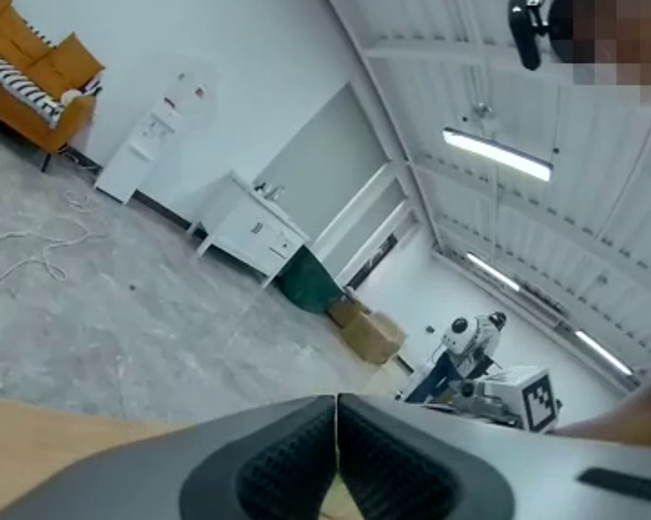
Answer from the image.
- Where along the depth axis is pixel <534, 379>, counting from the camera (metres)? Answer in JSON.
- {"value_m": 0.21}
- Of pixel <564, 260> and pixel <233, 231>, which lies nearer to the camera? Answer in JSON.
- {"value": "pixel <233, 231>"}
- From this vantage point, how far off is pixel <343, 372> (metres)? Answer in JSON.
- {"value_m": 2.63}
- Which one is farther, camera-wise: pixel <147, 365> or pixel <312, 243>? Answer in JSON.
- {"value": "pixel <312, 243>"}
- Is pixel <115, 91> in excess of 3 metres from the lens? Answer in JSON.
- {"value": false}
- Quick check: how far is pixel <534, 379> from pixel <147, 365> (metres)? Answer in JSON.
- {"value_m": 1.22}
